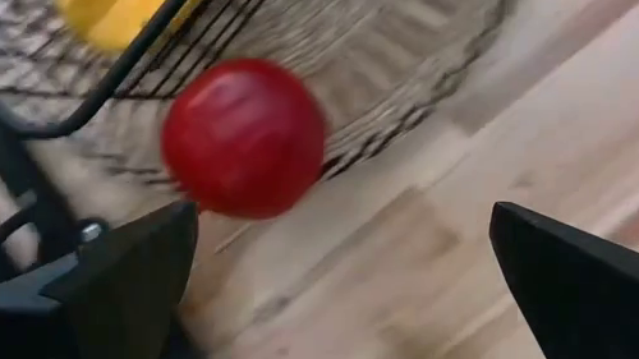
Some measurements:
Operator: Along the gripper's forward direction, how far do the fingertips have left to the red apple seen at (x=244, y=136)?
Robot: 7.7 cm.
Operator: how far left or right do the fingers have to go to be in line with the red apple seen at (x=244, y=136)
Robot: Left: 4.2 cm.
